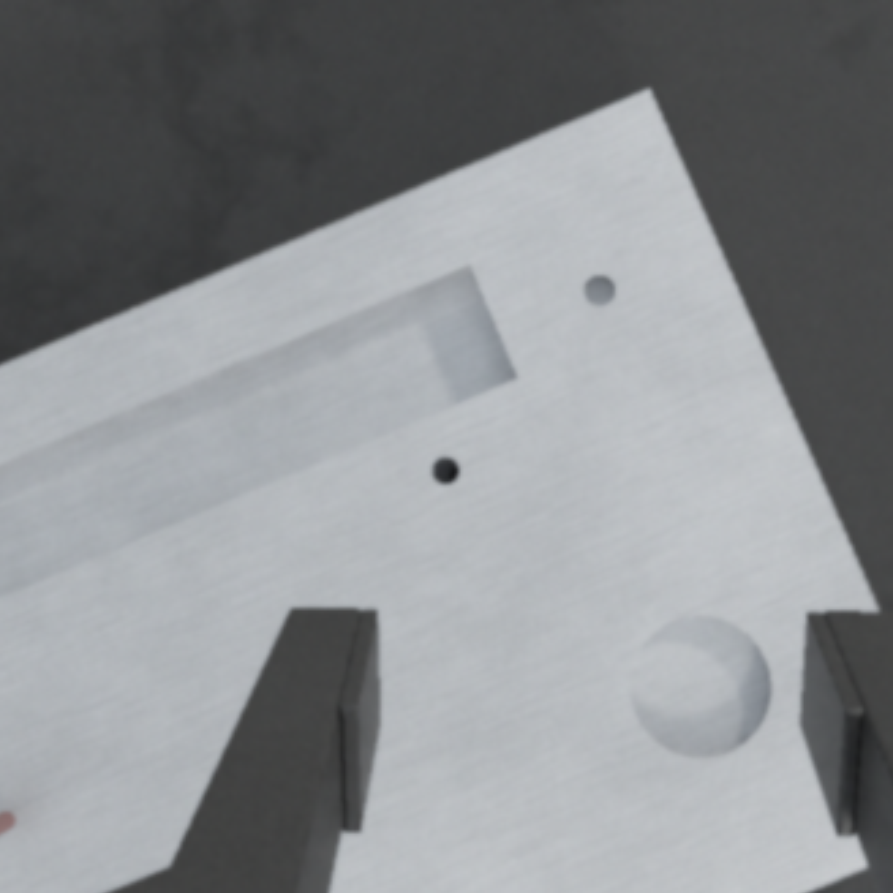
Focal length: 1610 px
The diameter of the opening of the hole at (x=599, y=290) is 0.3 inches.
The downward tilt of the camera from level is 85 degrees.
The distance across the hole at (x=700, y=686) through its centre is 1.2 inches.
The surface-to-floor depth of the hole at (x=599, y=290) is 0.3 inches.
